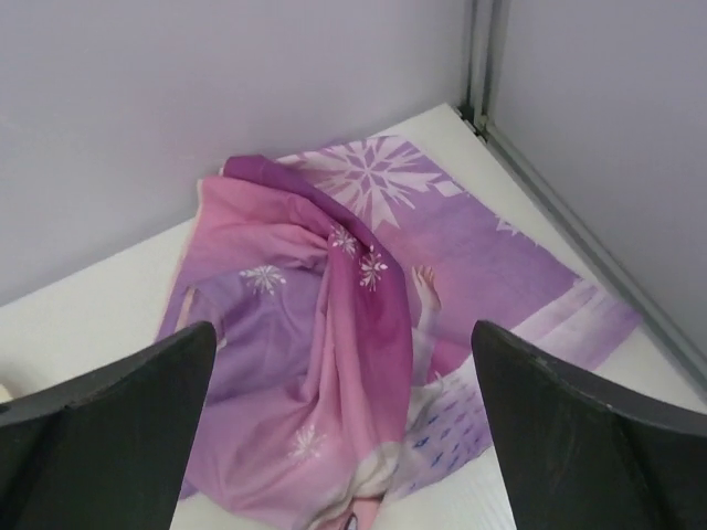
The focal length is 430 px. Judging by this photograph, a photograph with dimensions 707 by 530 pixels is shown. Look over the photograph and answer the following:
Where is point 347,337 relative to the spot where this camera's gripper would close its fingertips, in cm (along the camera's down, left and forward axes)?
(3.0, 0.1, 17.1)

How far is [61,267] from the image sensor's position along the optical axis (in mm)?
460

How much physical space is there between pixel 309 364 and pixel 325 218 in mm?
120

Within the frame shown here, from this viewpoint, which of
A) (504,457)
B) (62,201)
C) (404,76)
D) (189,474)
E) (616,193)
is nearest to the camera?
(504,457)

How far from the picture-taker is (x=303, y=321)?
0.38 m

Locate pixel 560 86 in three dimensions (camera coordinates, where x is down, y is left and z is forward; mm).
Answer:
(-156, -177, 367)

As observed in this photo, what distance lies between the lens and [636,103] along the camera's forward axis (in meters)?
0.30

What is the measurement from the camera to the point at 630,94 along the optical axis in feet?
1.00

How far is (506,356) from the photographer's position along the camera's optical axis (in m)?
0.12

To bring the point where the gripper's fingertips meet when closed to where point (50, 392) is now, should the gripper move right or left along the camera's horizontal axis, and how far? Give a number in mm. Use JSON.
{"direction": "left", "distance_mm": 57}

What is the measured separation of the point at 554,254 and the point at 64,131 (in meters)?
0.42

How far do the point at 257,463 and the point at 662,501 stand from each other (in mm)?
310

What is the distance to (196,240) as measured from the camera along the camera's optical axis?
17.55 inches

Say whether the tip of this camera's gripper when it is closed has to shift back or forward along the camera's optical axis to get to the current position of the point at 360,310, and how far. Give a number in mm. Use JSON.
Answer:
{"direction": "forward", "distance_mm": 189}

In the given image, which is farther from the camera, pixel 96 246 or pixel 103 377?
pixel 96 246

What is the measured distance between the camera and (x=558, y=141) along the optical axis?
0.40 meters

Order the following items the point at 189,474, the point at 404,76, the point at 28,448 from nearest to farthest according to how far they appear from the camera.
the point at 28,448 → the point at 189,474 → the point at 404,76

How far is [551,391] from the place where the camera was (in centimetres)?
9.2

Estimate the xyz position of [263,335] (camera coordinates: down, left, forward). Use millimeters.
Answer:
(58, 78, 376)

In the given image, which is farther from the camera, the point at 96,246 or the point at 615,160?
the point at 96,246

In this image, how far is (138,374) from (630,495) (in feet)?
0.32

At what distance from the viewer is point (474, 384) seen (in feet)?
1.06

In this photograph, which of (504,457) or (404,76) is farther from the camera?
(404,76)

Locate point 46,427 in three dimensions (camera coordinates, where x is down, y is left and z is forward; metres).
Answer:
(0.025, 0.048, 0.067)

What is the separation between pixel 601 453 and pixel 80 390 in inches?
3.88

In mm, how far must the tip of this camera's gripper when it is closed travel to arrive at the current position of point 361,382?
170

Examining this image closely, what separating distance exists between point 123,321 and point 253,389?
170 mm
